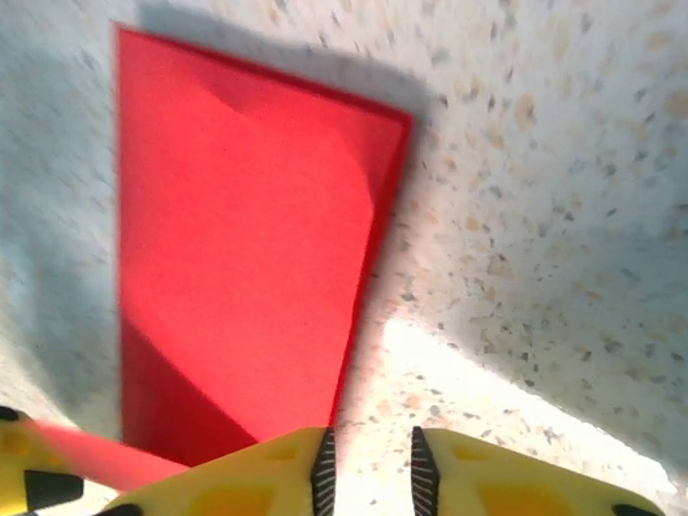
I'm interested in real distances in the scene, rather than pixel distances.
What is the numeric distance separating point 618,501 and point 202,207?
0.12 m

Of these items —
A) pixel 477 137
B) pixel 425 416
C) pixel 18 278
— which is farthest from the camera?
pixel 18 278

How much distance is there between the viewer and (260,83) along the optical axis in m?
0.12

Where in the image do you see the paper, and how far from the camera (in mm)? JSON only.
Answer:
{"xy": [236, 247], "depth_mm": 140}

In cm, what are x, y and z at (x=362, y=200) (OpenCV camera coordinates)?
(0.4, -1.3, 11.3)

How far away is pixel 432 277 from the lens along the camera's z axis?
0.359 feet

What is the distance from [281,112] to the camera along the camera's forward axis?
119mm

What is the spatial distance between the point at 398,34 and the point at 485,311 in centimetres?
5.9

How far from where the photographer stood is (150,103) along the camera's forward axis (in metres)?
0.14

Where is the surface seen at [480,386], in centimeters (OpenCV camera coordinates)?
(3.0, 2.8, 10.8)

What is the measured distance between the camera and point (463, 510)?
0.06 meters

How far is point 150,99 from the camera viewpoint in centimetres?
14.4

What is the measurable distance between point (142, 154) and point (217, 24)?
0.152 ft

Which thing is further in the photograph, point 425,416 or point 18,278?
point 18,278

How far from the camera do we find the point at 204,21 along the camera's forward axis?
0.429 ft

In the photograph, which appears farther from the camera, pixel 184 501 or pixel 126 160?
pixel 126 160

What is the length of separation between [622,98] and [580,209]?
0.064ft

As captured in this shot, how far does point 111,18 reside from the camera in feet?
0.50
